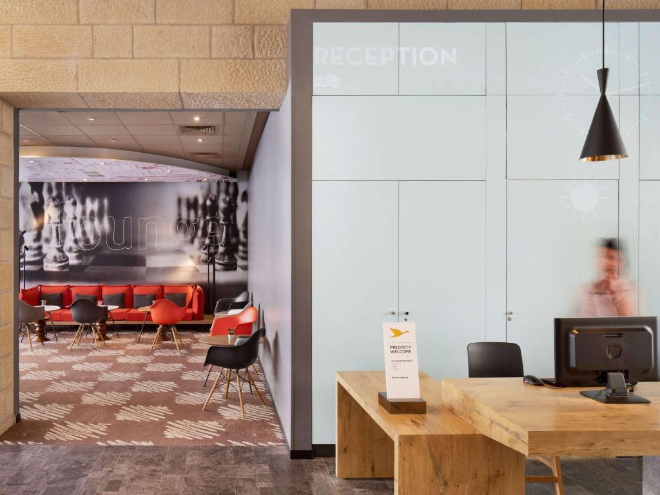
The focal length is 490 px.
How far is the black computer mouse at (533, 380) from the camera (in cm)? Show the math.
Opposite edges: (523, 376), (544, 385)
Real size ≈ 13.1 cm
Apparent size = sqrt((544 - 523)^2 + (385 - 376)^2) = 23 px
Distance from the camera = focal length * real size / apparent size = 490 * 13.1 / 23 = 279.1 cm
